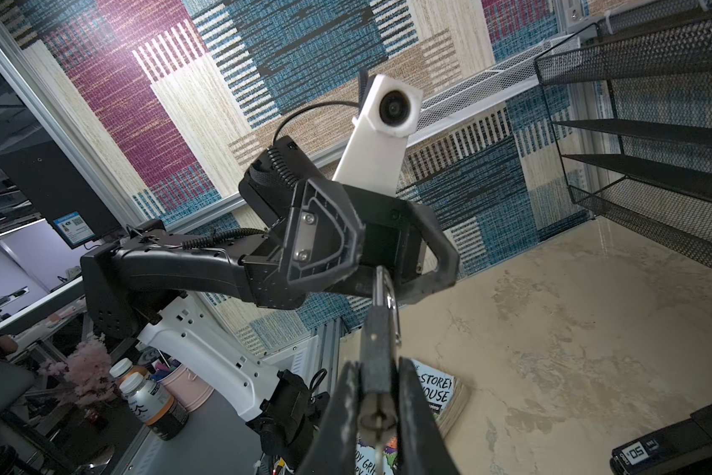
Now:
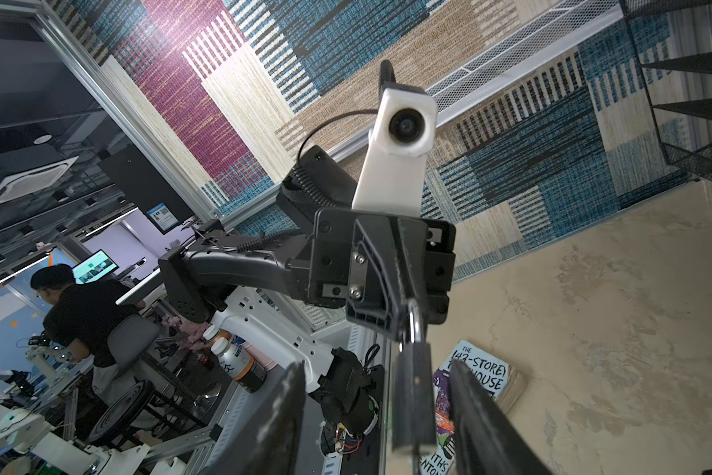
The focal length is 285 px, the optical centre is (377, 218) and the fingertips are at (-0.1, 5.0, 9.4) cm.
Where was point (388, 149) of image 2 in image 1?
[376, 127]
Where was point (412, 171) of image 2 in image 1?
[393, 152]
